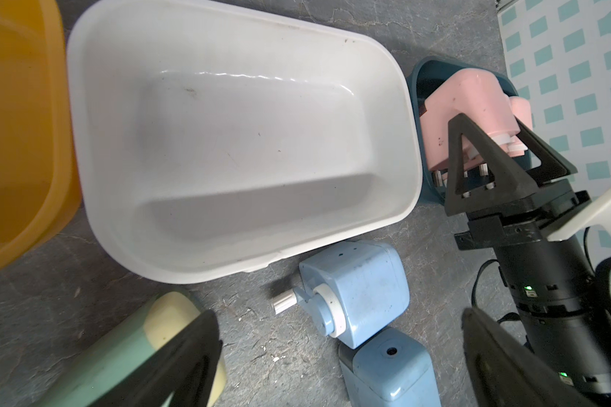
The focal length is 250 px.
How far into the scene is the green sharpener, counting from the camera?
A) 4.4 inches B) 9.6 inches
A
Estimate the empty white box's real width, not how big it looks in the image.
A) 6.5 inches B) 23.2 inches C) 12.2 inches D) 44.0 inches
A
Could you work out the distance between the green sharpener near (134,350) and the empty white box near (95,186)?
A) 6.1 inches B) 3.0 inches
B
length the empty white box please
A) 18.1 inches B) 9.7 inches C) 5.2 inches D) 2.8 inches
B
